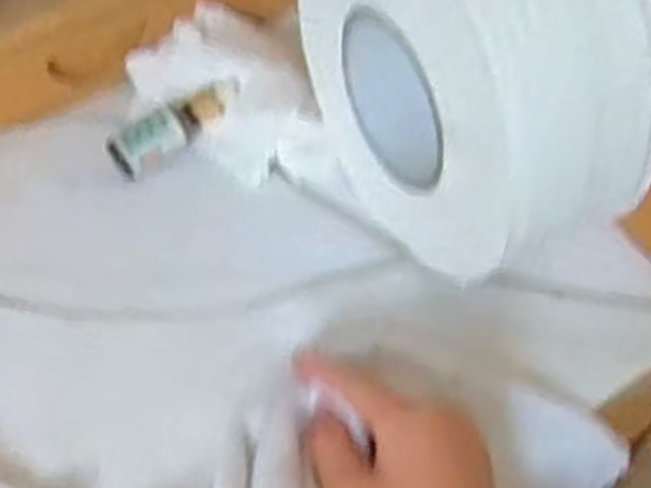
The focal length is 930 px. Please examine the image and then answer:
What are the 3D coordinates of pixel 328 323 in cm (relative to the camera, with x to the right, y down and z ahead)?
(0.1, 4.7, 53.8)

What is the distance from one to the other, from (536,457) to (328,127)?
0.801 feet

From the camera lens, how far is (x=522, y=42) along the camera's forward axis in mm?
409

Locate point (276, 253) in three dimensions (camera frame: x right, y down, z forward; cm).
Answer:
(-3.2, 0.6, 59.6)

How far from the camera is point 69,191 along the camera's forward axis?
1.949 feet

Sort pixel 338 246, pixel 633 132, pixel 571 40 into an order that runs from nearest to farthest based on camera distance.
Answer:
pixel 571 40 → pixel 633 132 → pixel 338 246

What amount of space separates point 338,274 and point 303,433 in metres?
0.153

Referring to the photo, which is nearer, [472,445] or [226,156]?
[472,445]

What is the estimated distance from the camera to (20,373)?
51.0 cm

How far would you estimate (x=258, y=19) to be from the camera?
711mm

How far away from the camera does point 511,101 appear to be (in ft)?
1.373

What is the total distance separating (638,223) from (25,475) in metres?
0.369

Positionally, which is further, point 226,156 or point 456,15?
point 226,156

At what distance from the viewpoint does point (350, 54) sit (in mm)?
533

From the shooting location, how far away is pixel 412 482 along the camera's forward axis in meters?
0.410

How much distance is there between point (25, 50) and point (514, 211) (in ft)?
1.143

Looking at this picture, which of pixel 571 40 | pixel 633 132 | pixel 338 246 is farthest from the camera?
pixel 338 246

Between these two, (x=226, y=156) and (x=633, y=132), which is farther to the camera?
(x=226, y=156)

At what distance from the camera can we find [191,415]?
47.7cm

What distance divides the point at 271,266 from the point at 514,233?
188mm

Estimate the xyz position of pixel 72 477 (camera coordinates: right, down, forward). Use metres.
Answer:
(-0.131, 0.121, 0.468)

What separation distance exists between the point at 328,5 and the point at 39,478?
0.303m

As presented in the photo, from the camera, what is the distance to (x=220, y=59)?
2.093 ft
